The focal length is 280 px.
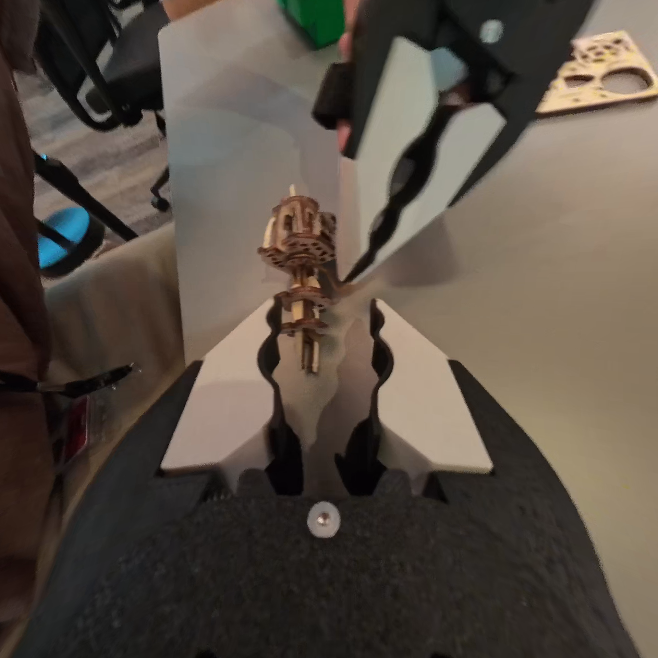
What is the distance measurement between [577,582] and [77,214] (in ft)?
6.453

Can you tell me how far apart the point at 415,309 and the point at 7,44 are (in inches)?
13.81

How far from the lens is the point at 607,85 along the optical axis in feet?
0.695

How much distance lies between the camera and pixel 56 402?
10.34 inches

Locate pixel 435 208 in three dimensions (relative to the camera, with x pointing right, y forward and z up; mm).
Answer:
(55, 142, 62)

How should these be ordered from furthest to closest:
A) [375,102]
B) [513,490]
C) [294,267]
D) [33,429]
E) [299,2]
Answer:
[299,2], [33,429], [294,267], [375,102], [513,490]

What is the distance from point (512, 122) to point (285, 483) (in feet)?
0.687

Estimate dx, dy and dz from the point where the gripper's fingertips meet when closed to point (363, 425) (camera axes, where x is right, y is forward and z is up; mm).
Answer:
(20, 1, -69)

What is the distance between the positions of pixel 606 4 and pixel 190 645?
48.4cm

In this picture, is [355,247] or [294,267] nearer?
[355,247]

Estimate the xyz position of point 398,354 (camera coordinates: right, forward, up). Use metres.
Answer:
(0.024, 0.095, -0.009)

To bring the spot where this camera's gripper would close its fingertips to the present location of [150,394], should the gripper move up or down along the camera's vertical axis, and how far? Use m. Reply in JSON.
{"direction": "down", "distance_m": 0.079}

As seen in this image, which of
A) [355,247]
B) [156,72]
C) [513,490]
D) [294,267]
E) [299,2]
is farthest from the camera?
[156,72]

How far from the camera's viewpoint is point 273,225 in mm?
178

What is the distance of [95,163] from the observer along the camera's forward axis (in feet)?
5.613

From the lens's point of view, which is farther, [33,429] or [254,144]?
[254,144]

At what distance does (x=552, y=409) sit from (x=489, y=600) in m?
0.130

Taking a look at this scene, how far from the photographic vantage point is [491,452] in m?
0.065

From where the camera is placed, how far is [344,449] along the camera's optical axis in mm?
151

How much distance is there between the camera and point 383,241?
14.9 cm

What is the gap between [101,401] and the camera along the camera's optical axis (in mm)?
264

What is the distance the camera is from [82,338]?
296mm

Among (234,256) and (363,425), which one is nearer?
(363,425)

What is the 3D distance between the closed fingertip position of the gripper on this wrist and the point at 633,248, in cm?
18.0

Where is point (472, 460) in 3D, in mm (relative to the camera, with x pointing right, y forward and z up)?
(33, 63, -30)

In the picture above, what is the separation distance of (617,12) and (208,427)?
45.3 cm

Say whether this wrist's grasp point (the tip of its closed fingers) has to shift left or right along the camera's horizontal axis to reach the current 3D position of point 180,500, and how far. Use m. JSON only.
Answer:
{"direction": "left", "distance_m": 0.029}
